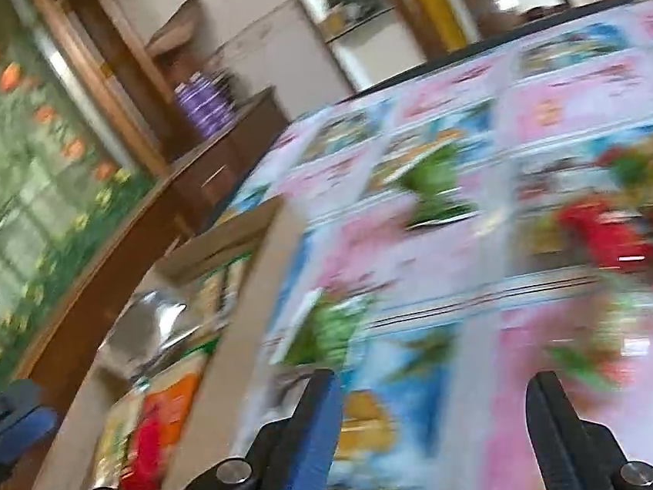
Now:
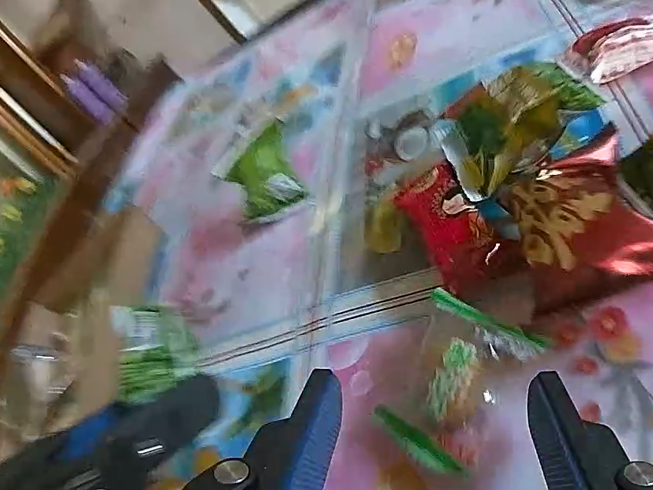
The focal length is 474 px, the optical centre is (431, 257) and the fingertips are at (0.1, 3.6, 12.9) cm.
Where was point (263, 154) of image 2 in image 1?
[434, 173]
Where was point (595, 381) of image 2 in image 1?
out of view
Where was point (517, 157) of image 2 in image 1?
out of view
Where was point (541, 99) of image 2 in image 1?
out of view
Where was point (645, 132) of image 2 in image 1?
out of view
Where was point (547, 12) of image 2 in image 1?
out of view
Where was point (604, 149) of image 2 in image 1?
out of view
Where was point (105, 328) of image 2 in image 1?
[252, 295]
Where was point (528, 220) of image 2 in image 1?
out of view
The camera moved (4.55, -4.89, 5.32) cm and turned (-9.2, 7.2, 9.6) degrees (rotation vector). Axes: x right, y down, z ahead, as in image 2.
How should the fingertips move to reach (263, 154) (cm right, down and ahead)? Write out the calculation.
Same point in image 1: (434, 173)
Lens distortion: too large to triangulate
Depth ≈ 25.2 cm
Right of the camera ≈ -9.5 cm
Down from the camera ≈ -5.8 cm
From the fingertips = (right, down, depth) - fingertips = (-9.5, -5.8, 25.2) - (0.1, 3.6, 12.9) = (-9.6, -9.4, 12.3) cm
Between the fingers? no
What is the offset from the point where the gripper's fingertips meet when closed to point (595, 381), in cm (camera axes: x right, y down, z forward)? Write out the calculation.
Same point in image 1: out of view, so can't triangulate
Depth ≈ 12.8 cm
Right of the camera ≈ 4.7 cm
Down from the camera ≈ 3.6 cm
From the fingertips = (right, down, depth) - fingertips = (4.7, 3.6, 12.8) - (0.1, 3.6, 12.9) = (4.6, 0.0, -0.1) cm
Between the fingers? maybe
